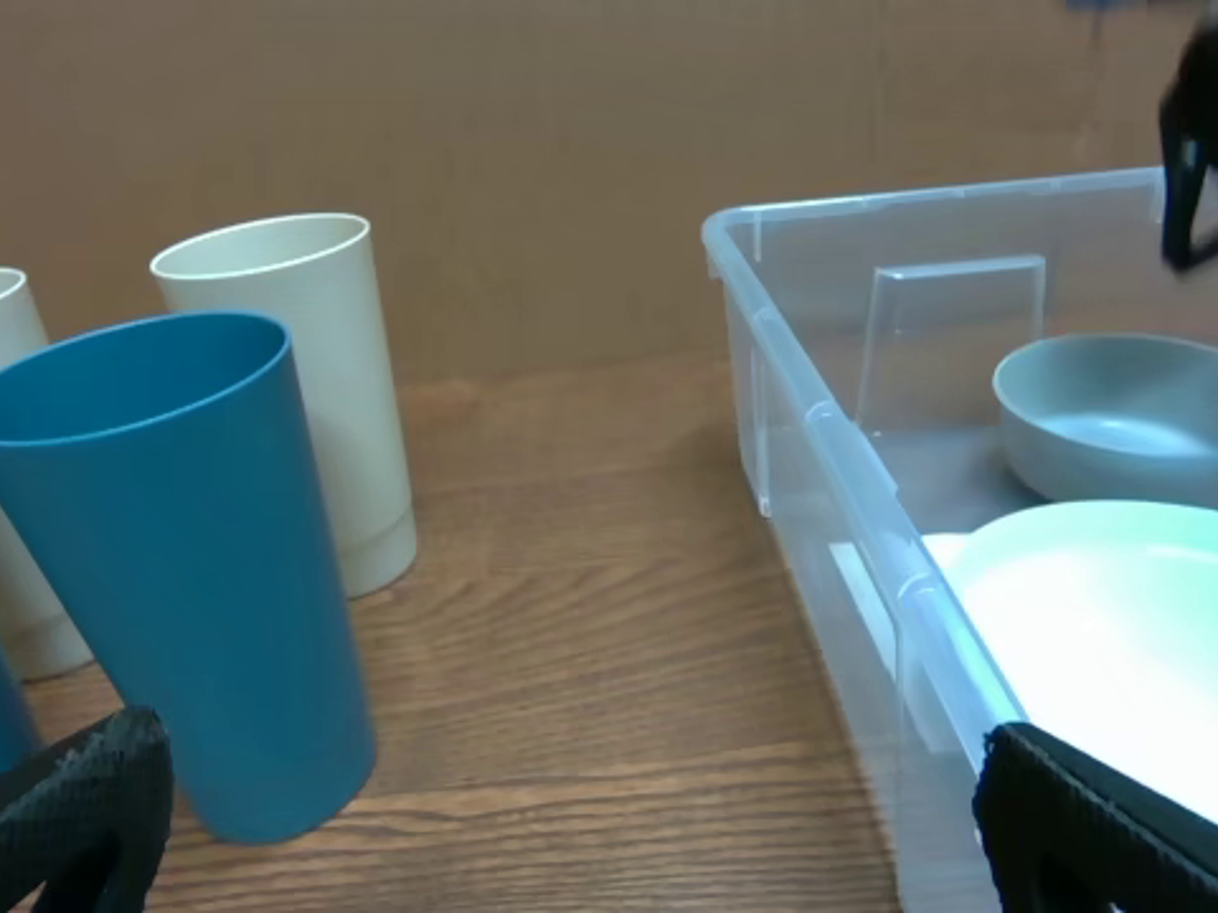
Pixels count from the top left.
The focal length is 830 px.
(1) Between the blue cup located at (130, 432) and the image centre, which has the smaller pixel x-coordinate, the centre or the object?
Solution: the object
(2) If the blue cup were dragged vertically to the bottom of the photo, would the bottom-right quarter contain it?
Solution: no
